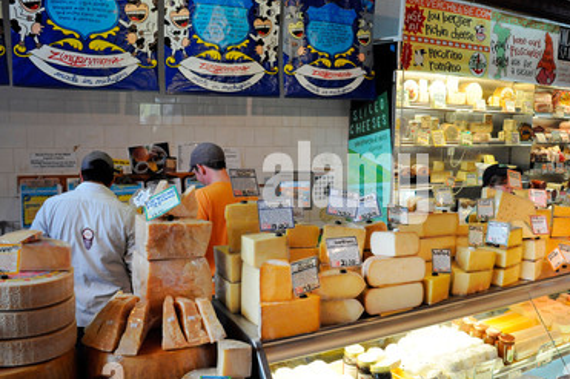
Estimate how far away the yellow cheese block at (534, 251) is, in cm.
283.6
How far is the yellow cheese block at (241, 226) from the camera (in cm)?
226.4
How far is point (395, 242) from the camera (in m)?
2.34
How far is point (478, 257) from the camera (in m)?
2.55
